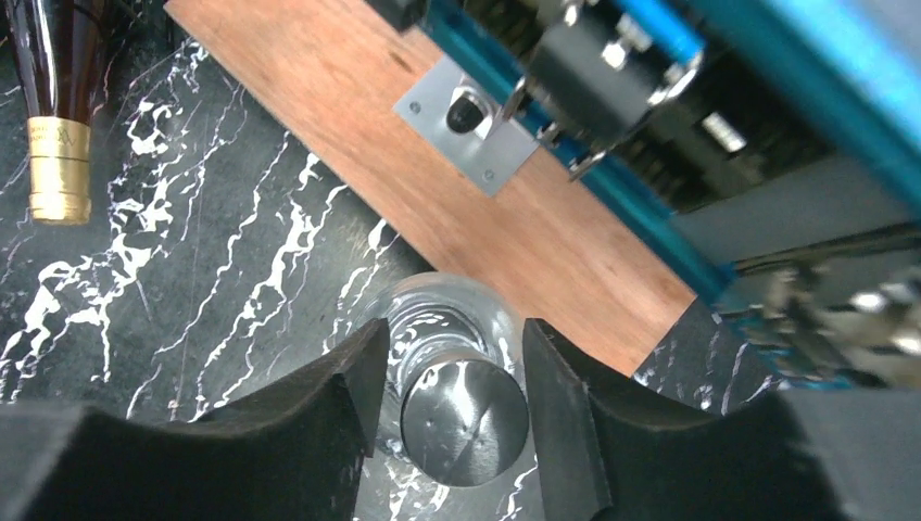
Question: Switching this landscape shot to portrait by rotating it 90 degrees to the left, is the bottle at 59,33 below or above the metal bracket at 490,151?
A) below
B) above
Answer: A)

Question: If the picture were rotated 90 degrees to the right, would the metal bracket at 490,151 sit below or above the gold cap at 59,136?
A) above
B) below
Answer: B)

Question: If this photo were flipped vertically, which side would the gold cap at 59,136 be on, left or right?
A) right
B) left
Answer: B)

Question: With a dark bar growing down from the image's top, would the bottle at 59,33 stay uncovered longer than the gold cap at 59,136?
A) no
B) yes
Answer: A)

